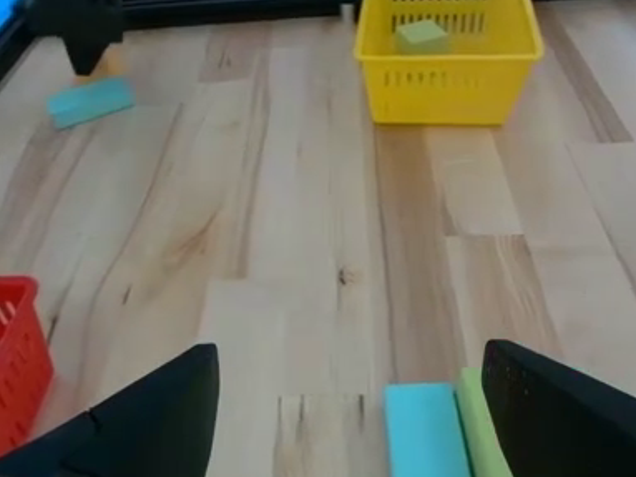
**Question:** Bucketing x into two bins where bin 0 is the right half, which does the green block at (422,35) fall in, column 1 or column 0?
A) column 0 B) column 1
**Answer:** A)

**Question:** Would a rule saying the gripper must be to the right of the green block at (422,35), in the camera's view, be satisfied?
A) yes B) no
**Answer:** B)

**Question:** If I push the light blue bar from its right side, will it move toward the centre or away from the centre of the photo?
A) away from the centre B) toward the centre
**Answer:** B)

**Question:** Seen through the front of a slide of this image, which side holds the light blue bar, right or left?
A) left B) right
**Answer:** B)

